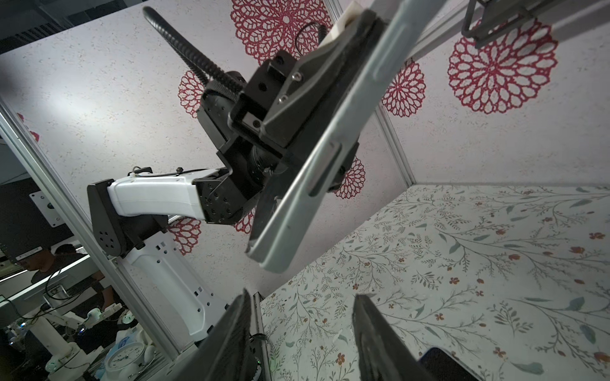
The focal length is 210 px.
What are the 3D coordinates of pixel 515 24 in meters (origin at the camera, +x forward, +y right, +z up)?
(0.367, 0.370, 0.261)

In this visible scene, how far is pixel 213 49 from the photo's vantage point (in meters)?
0.694

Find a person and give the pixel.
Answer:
(40, 264)

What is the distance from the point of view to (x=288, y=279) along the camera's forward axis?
30.92 inches

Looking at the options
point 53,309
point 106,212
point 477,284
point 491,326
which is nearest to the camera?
point 491,326

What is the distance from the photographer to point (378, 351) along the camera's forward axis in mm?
74

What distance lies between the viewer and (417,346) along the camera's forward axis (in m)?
0.335

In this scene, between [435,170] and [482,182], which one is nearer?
[482,182]

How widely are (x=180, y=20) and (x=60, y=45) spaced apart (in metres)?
0.322

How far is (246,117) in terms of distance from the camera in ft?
0.511

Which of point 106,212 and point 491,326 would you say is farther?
point 106,212

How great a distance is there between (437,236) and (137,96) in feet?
2.997

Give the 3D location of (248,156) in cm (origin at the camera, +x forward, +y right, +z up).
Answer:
(24.6, -6.2, 3.3)

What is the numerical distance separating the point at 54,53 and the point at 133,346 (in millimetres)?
887

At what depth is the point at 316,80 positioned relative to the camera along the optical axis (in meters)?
0.118

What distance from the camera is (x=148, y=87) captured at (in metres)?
0.646

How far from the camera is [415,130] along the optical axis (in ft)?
2.533

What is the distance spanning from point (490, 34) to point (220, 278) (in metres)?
0.906
